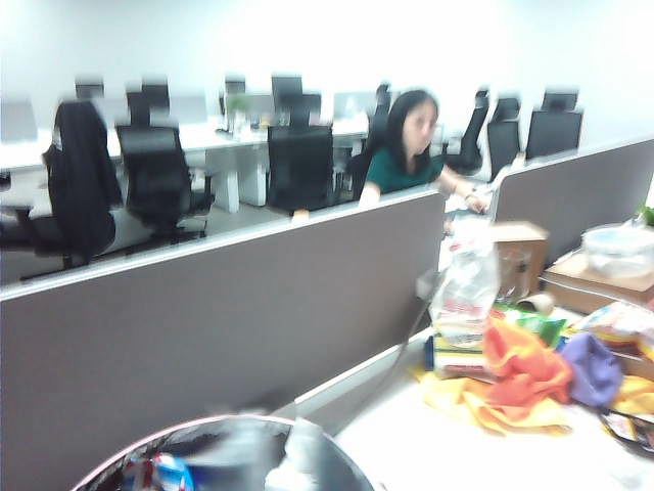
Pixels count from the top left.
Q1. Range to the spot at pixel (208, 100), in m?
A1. 3.924 metres

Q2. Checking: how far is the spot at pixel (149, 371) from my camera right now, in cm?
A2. 61.4 centimetres

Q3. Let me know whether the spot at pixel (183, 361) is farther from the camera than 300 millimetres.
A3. Yes

